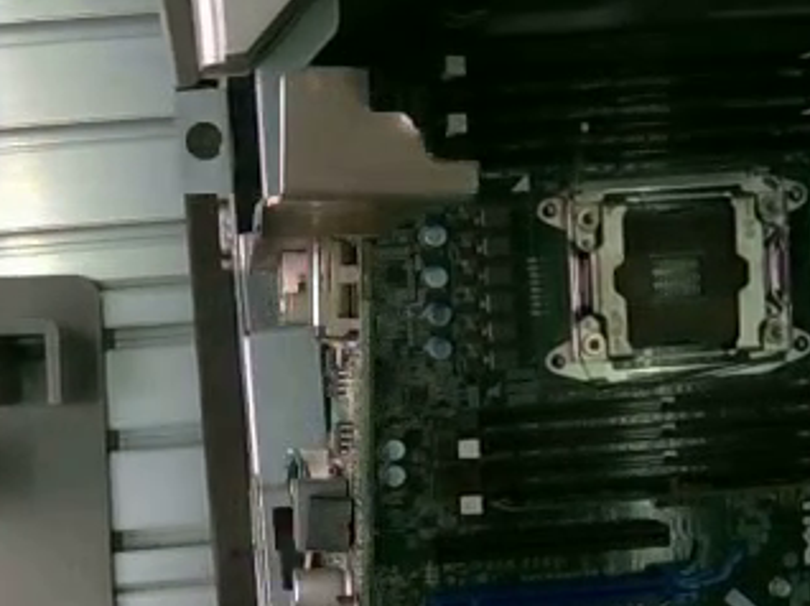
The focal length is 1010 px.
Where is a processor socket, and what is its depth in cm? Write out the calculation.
Position in the image: (678, 260)
Opposite edges: (572, 284), (788, 271)
Span in pixels = √((788 − 572)² + (284 − 271)²) = 216 px
Actual span ≈ 8.1 cm
Distance = focal length × actual span ÷ span in pixels = 1010 × 8.1 ÷ 216 = 37.9 cm
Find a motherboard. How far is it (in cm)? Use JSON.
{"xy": [696, 393], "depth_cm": 37.5}
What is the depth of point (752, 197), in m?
0.367
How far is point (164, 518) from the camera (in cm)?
39.6
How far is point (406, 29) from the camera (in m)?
0.351
